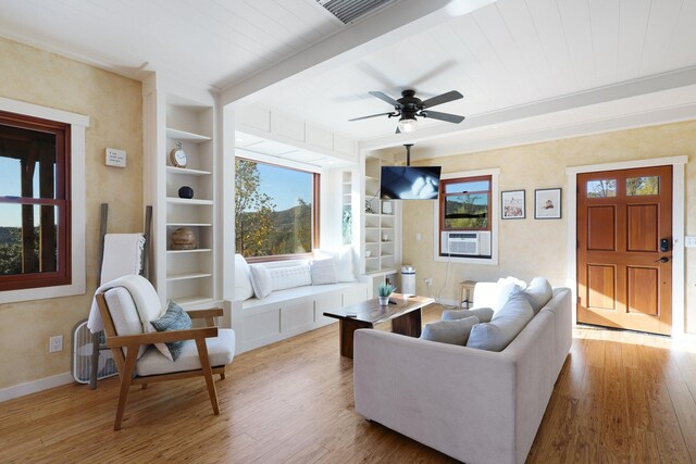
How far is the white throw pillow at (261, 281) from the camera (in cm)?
399.2
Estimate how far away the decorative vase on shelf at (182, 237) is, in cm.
326.6
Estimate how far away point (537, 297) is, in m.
2.89
